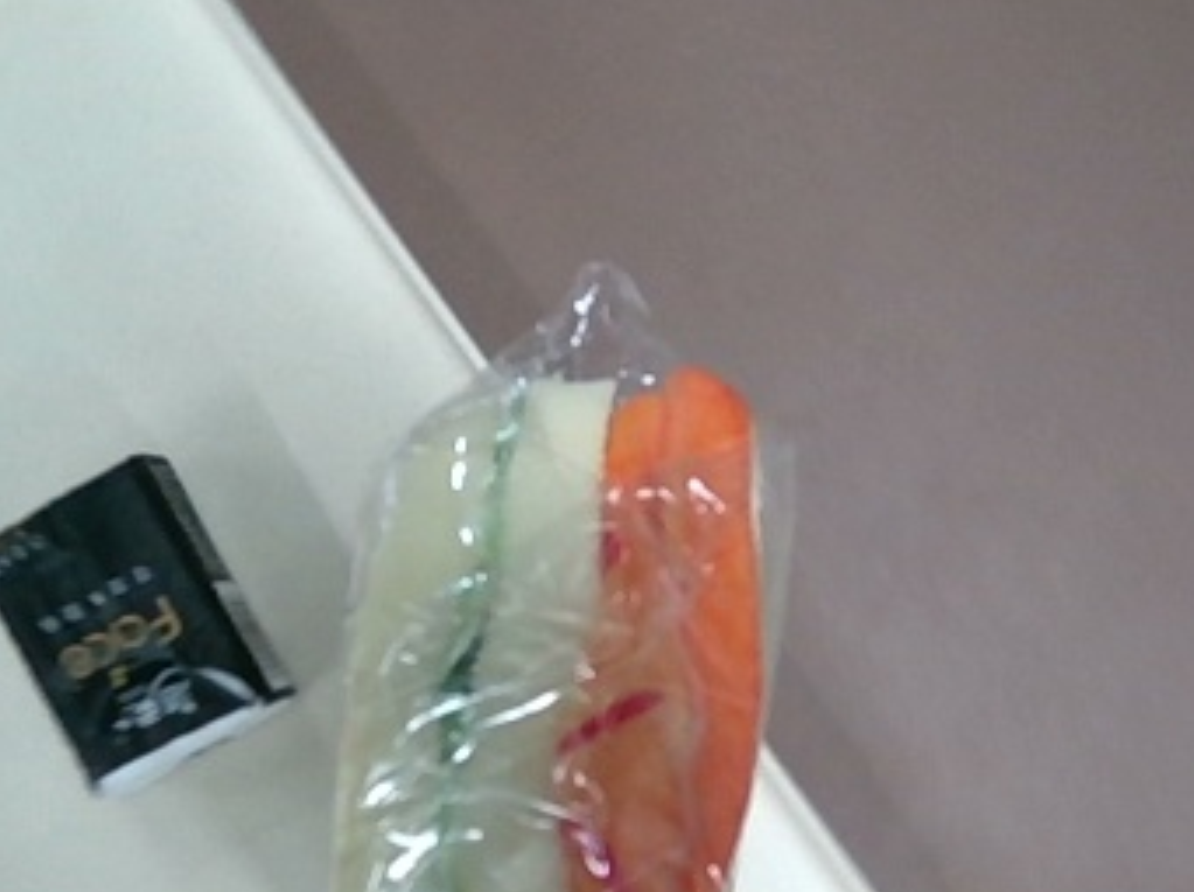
If the black packet at (127, 627) were mistakenly moved to exactly where the sandwich is, would it shift to the left or right? Return JSON. -> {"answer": "right"}
Rotate the picture 270 degrees clockwise. Does the black packet at (127, 627) end up below or above the sandwich? Return JSON. -> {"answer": "below"}
Does the sandwich fail to be farther from the camera than the black packet at (127, 627)? Return JSON. -> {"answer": "yes"}
